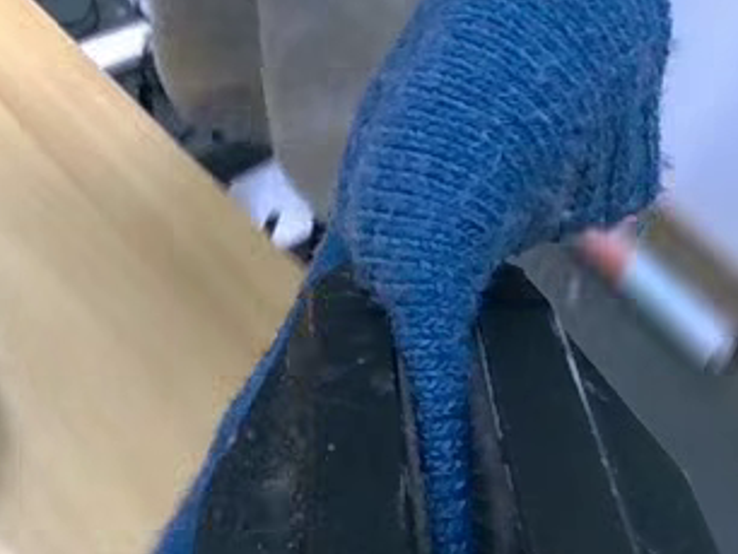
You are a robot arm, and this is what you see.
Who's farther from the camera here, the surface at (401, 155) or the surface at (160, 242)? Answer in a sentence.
Depth comparison of the surface at (401, 155) and the surface at (160, 242): the farther is the surface at (160, 242).
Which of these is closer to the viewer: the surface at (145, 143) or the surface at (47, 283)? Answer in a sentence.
The nearer to the camera, of the surface at (145, 143) and the surface at (47, 283), is the surface at (47, 283).
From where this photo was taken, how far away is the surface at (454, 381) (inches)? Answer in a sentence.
The surface at (454, 381) appears at a camera distance of 2.9 in.
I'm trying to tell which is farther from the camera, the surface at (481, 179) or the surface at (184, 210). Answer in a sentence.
In terms of distance to the camera, between the surface at (481, 179) and the surface at (184, 210) the larger belongs to the surface at (184, 210).
